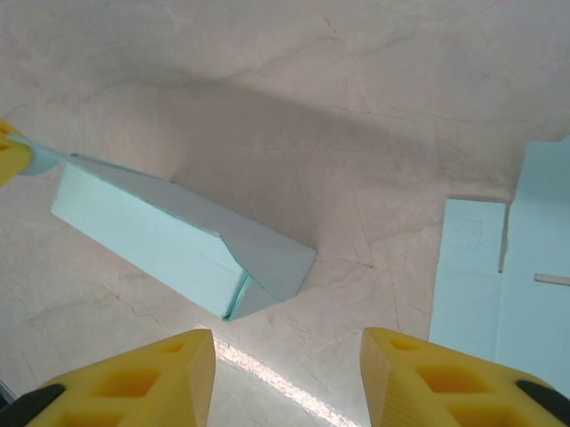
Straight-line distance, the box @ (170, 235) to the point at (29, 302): 28.9 centimeters.
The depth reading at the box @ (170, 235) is 18.9 centimeters.
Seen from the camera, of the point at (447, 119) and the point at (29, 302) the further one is the point at (29, 302).
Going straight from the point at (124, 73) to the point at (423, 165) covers 30.9 centimeters.
